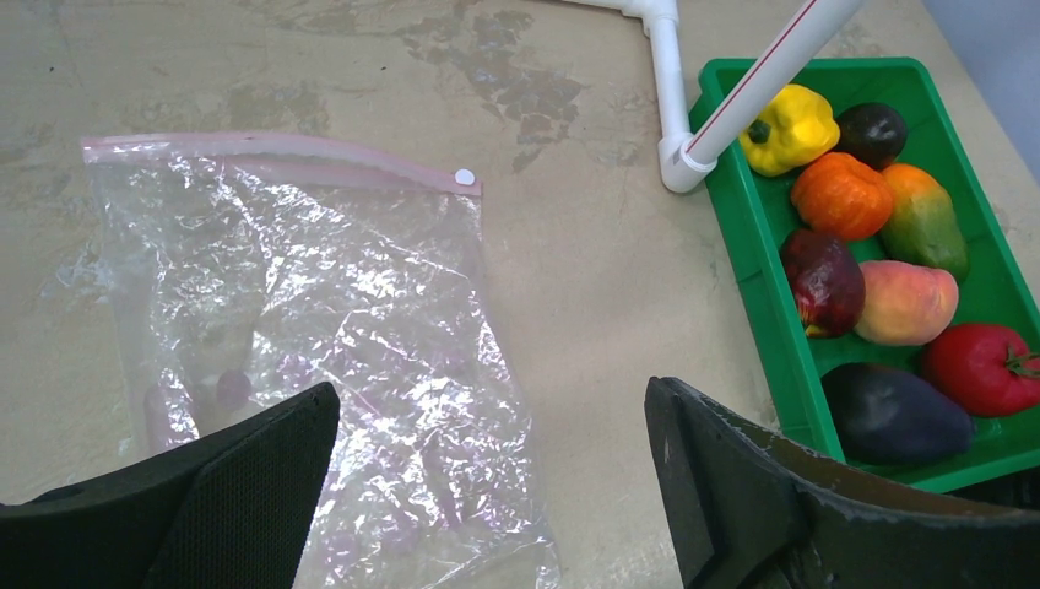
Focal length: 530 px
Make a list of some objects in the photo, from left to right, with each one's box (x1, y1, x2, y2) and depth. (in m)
white PVC pipe frame: [565, 0, 865, 194]; 0.427 m
green plastic bin: [690, 58, 1040, 492]; 0.406 m
yellow bell pepper: [738, 85, 839, 177]; 0.437 m
dark red apple: [780, 228, 866, 339]; 0.397 m
purple eggplant: [822, 363, 975, 465]; 0.373 m
peach: [855, 260, 959, 346]; 0.402 m
green orange mango: [878, 163, 970, 282]; 0.456 m
red tomato: [921, 324, 1040, 417]; 0.408 m

